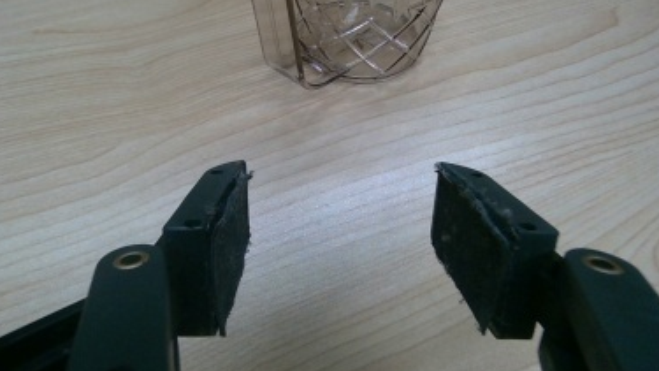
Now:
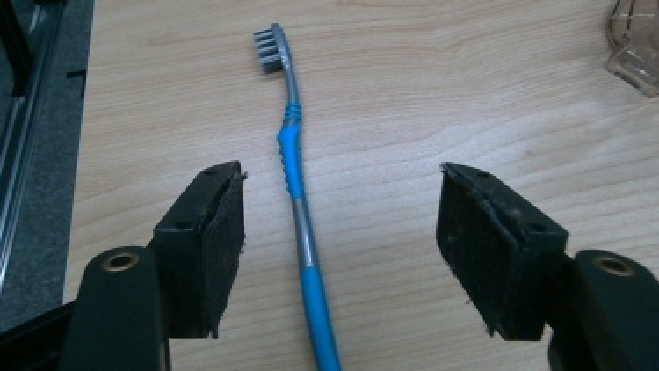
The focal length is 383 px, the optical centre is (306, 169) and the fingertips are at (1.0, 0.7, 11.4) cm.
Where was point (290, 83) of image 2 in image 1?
out of view
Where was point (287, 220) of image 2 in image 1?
out of view
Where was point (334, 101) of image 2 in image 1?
[2, 130]
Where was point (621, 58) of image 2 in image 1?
[305, 59]
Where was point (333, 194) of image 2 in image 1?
out of view
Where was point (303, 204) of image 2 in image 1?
out of view
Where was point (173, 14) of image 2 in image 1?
out of view
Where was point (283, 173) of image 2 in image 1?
out of view
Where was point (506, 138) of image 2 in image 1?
[186, 145]
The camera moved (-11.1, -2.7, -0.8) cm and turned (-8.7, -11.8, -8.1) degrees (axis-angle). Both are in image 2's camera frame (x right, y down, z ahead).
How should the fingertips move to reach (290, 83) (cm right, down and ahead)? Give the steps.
Match in image 1: out of view, so can't triangulate
Depth ~ 19.7 cm
Right of the camera = (x - centre x) * depth / focal length = (290 - 306) * 19.7 / 383 = -0.8 cm
Down from the camera = (y - centre y) * depth / focal length = (83 - 169) * 19.7 / 383 = -4.4 cm
From the fingertips = (right, down, depth) - fingertips = (-0.8, -4.4, 19.7) - (1.0, 0.7, 11.4) = (-1.8, -5.1, 8.3) cm
Would the fingertips close on that exact spot? no
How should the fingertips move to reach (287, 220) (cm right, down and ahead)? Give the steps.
Match in image 1: out of view, so can't triangulate
Depth ~ 17.6 cm
Right of the camera = (x - centre x) * depth / focal length = (287 - 306) * 17.6 / 383 = -0.9 cm
Down from the camera = (y - centre y) * depth / focal length = (220 - 169) * 17.6 / 383 = 2.3 cm
From the fingertips = (right, down, depth) - fingertips = (-0.9, 2.3, 17.6) - (1.0, 0.7, 11.4) = (-1.9, 1.6, 6.2) cm
Would the fingertips close on that exact spot? no
